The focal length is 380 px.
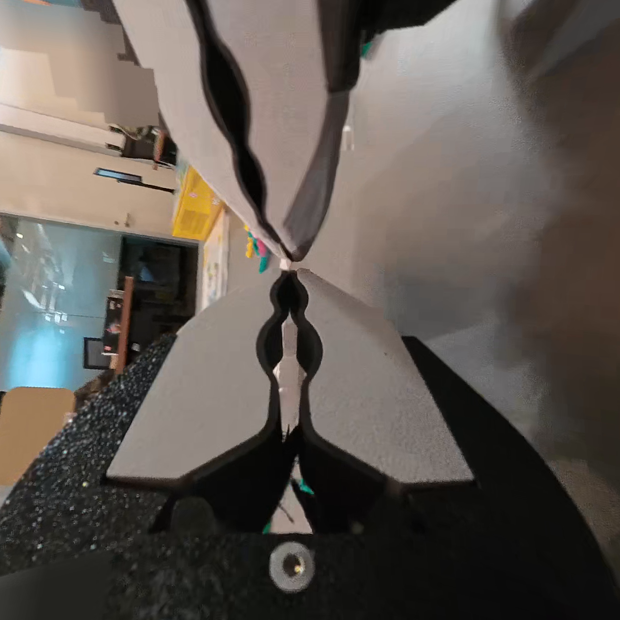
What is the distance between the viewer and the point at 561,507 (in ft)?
0.208

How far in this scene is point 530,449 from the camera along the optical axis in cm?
7.2

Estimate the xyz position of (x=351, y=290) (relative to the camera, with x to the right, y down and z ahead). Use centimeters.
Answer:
(2.3, -1.2, 21.8)

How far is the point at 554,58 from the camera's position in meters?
0.123

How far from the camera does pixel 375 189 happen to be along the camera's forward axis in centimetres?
20.4

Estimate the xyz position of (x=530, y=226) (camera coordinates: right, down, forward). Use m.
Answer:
(0.069, -0.027, 0.125)

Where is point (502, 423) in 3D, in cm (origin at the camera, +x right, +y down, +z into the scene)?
(3.7, 2.2, 7.7)

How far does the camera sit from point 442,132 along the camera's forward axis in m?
0.164

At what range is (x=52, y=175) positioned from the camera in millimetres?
3771

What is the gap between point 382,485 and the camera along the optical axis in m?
0.066

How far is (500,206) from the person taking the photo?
0.135 meters

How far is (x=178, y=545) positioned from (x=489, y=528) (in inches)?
1.79

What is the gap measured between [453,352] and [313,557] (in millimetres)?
112

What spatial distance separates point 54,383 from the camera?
333.8 centimetres
